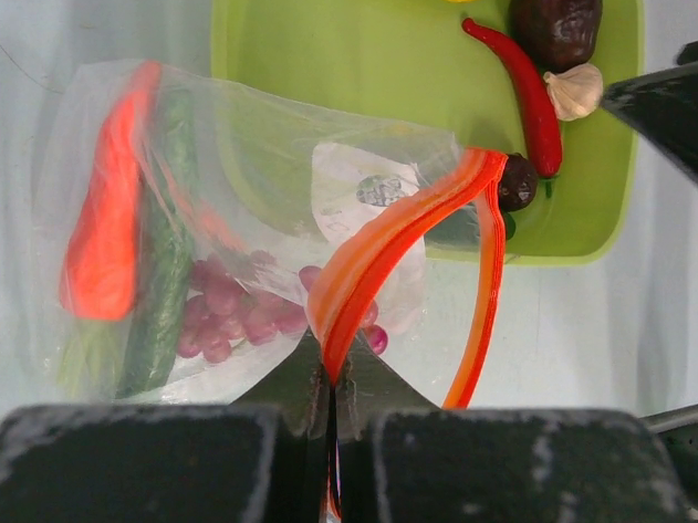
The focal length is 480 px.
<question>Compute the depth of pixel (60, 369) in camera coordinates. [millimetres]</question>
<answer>296 mm or so.</answer>
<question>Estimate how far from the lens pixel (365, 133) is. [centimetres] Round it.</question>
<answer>Maybe 37 cm.</answer>
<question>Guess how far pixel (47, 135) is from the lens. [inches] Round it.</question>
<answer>The depth is 11 in.</answer>
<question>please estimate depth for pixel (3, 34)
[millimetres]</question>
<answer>The depth is 275 mm.</answer>
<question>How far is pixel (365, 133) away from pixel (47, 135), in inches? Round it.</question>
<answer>Around 9 in, point to point.</answer>
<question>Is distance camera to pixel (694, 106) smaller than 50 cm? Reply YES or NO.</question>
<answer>YES.</answer>
